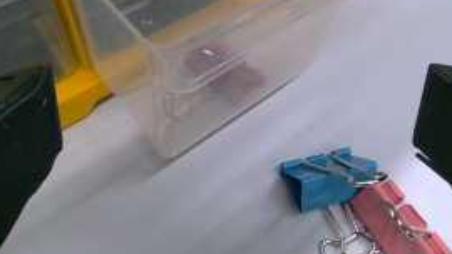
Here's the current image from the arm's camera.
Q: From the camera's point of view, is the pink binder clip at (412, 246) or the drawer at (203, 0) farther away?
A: the drawer
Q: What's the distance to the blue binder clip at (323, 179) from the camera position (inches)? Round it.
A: 7 inches
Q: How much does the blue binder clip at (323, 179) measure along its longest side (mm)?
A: 44 millimeters
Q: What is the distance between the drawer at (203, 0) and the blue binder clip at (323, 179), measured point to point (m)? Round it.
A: 0.12 meters
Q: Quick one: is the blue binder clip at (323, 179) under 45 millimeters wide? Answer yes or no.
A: yes
